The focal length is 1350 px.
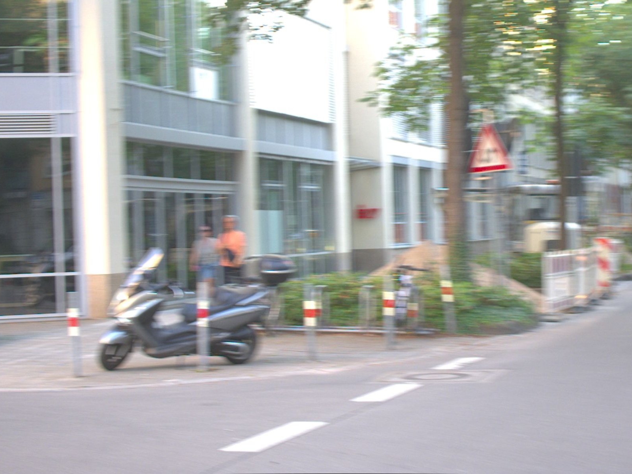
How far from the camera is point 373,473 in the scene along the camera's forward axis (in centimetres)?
806

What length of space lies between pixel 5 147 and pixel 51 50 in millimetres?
2503

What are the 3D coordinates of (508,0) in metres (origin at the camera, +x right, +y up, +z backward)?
(4.26, 5.20, -29.93)

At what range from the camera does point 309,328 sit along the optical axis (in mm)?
19338

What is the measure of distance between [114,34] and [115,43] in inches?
6.3

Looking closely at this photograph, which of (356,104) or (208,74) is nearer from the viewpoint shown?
(208,74)

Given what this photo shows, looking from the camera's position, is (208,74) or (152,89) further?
(208,74)

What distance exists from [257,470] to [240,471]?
144 mm

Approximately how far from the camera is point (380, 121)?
38.5m

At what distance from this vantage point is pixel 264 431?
995 centimetres

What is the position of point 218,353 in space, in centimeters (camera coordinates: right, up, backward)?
(-111, -131, -1540)

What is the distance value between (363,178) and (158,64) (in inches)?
463

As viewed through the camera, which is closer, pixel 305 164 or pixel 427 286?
pixel 427 286

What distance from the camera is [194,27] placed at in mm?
28377

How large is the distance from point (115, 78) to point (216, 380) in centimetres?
896

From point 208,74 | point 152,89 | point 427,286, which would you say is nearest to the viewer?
point 427,286

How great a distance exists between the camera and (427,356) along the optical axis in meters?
16.5

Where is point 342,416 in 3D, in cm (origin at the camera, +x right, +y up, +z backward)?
(21, -142, -1082)

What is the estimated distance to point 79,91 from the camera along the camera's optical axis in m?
22.3

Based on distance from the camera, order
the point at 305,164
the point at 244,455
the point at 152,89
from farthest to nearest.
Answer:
the point at 305,164 > the point at 152,89 > the point at 244,455

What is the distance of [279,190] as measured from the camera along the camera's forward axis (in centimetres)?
3402

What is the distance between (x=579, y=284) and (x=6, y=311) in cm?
968

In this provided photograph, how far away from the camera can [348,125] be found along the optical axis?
34290mm
